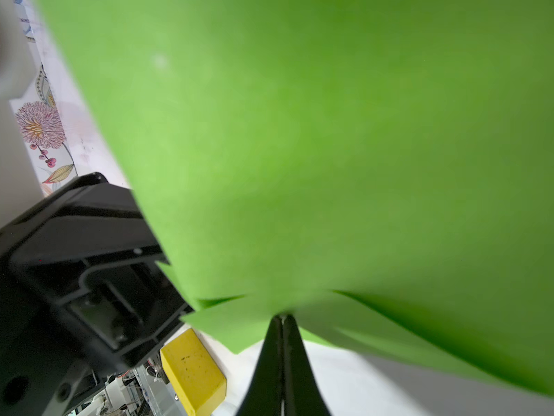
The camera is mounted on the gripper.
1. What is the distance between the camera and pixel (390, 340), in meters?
Around 0.077 m.
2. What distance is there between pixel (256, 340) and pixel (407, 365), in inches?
2.5 in
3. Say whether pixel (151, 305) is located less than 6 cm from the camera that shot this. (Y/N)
N
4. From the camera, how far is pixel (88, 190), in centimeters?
Roughly 10.4 cm.
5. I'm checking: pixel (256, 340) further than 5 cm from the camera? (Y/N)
Y
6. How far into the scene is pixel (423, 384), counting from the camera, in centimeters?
It's roughly 7.4 cm from the lens.
